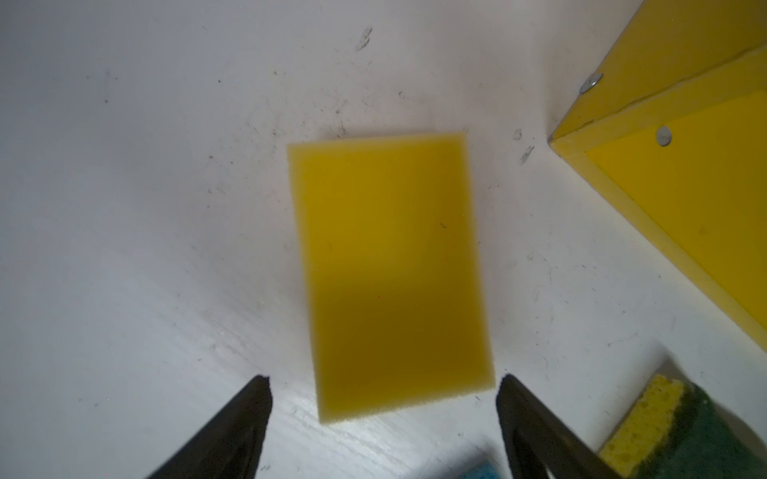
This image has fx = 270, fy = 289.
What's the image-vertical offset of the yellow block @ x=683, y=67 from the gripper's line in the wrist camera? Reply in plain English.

It's 0.094 metres up.

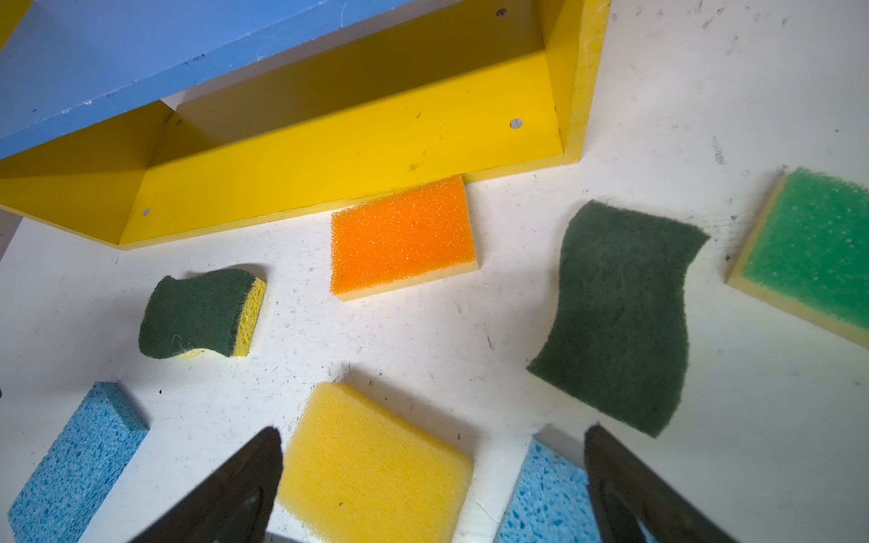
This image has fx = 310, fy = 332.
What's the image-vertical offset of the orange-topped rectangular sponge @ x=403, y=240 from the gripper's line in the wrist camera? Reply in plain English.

It's 0.002 metres up.

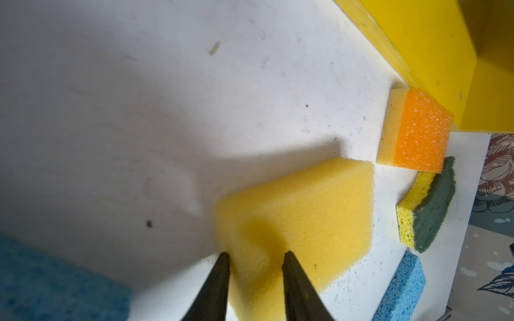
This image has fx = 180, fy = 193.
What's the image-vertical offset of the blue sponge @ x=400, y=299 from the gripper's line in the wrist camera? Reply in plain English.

It's 0.167 metres down.

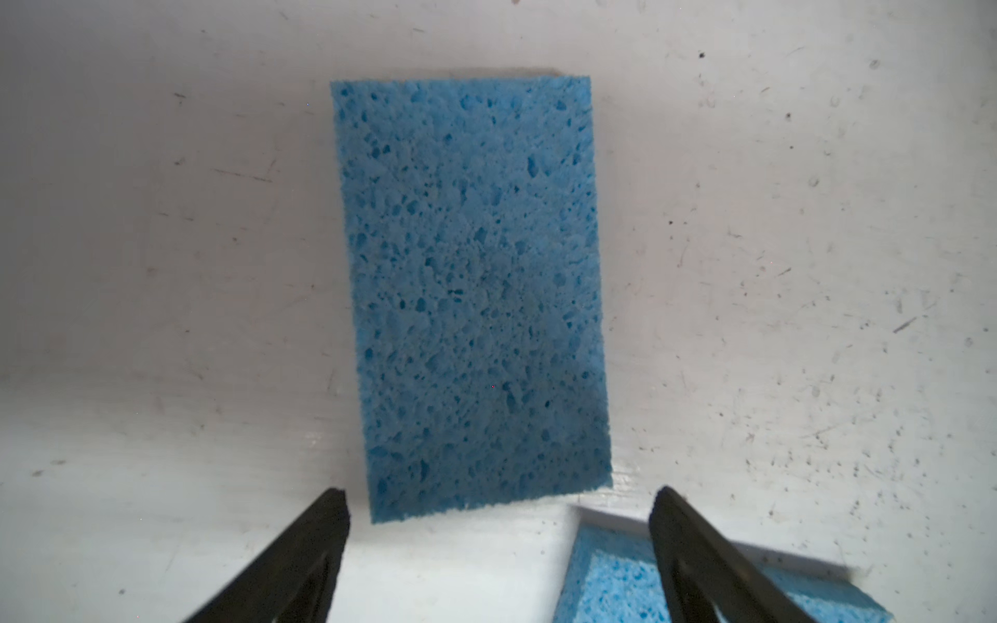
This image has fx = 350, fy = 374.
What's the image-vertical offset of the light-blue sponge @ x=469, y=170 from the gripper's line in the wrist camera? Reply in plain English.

It's 0.074 metres up.

